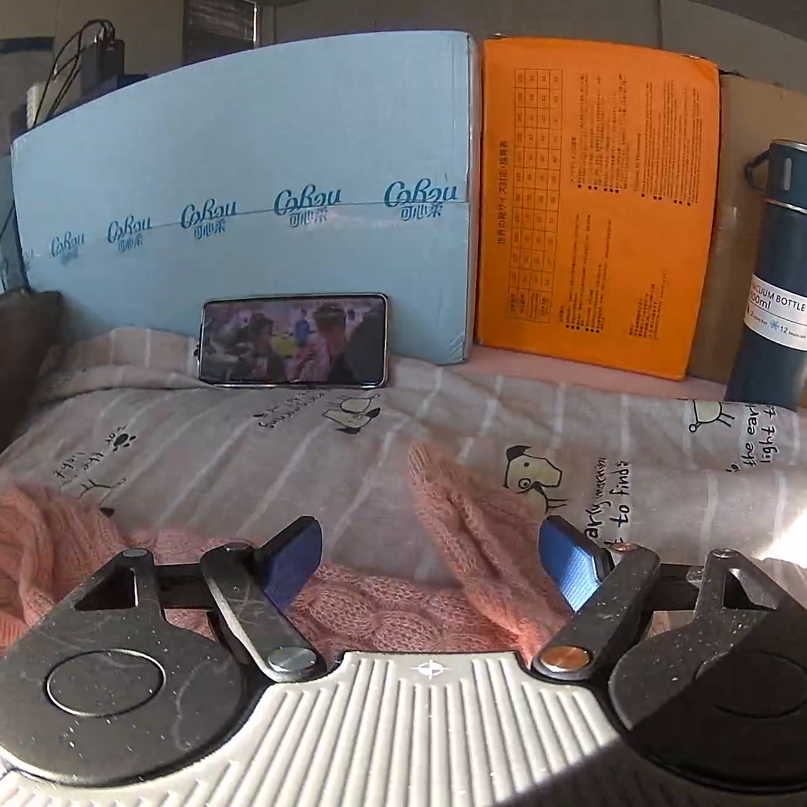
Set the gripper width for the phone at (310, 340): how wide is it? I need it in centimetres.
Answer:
6.8 cm.
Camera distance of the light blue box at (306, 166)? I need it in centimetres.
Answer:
28.8 cm.
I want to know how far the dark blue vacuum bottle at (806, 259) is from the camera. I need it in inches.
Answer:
8.3 in.
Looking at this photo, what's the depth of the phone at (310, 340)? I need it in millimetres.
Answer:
334 mm.
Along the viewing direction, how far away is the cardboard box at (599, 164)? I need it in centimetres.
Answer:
29.7 cm.
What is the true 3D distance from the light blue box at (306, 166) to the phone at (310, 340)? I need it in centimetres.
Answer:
12.9 cm.
